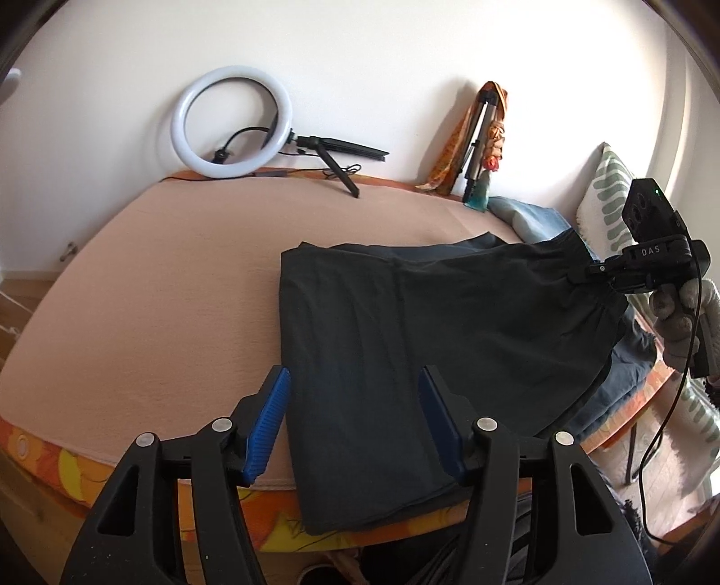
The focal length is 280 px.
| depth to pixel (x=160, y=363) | 16.5 centimetres |
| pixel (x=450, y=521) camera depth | 12.1 centimetres |
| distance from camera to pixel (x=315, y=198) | 42.8 centimetres |
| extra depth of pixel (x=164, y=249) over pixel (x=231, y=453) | 20.2 centimetres |
